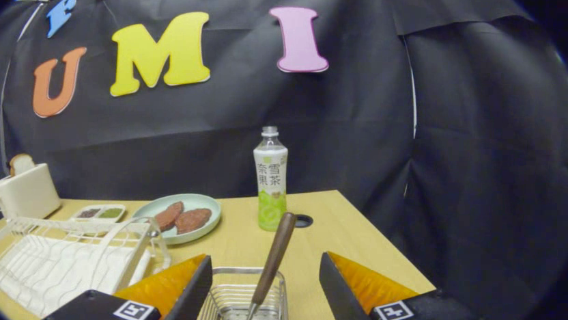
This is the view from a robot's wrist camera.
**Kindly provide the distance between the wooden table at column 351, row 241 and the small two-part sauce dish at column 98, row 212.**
Best guess: 61 cm.

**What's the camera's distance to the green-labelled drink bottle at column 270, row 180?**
37 cm or so.

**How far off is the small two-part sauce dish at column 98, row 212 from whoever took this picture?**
Close to 41 cm.

